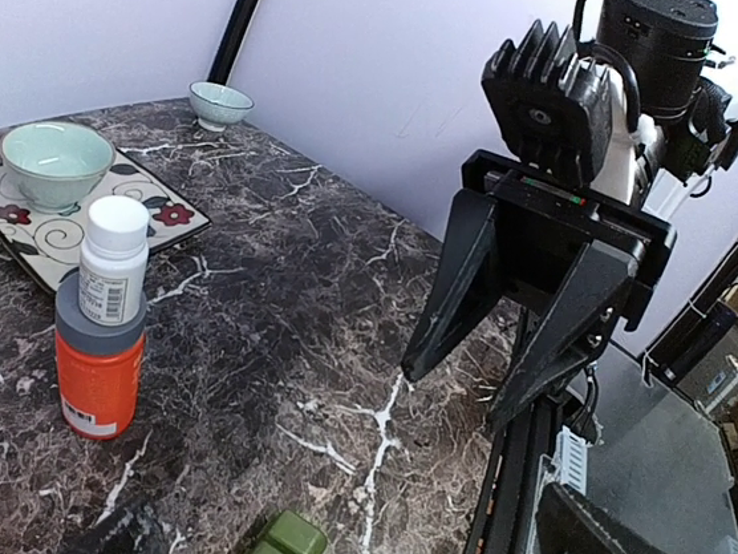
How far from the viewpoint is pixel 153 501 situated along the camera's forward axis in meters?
0.238

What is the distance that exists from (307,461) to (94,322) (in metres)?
0.190

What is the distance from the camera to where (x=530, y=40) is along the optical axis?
0.112 metres

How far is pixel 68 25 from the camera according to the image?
1.552 feet

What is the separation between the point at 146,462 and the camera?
0.256m

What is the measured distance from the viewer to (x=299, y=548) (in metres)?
0.236

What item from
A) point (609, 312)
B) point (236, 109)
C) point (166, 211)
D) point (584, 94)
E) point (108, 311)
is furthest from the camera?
point (236, 109)

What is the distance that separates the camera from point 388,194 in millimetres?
833

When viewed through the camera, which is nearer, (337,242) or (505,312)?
(337,242)

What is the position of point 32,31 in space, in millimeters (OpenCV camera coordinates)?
(-440, -329, 425)

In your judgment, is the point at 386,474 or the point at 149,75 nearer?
the point at 386,474

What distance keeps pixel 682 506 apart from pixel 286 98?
3.163 feet

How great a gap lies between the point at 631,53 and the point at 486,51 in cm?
57.8

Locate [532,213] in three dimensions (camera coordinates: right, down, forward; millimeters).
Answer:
(66, -26, 175)

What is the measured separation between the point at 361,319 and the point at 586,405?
1.065ft

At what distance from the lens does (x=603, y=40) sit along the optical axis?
170mm

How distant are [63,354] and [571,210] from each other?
0.839 ft

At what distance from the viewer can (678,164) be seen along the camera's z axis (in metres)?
0.231

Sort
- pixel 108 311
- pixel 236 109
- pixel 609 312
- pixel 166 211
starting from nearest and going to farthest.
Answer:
pixel 609 312, pixel 108 311, pixel 166 211, pixel 236 109

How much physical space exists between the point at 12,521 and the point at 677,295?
92.8 cm

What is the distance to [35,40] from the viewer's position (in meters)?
0.438

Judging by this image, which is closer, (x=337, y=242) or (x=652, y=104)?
(x=652, y=104)

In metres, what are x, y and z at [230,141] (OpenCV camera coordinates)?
(-0.224, -0.221, 0.696)
